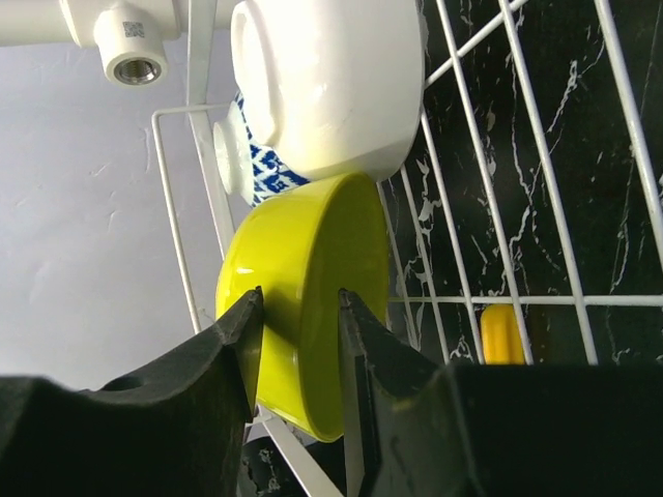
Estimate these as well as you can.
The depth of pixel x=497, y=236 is 9 inches.
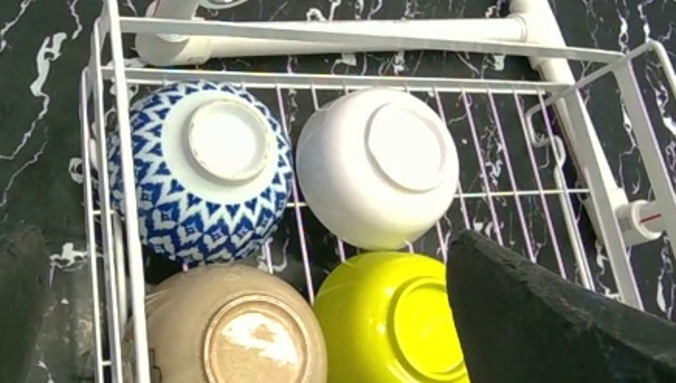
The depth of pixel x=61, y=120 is 17 inches.
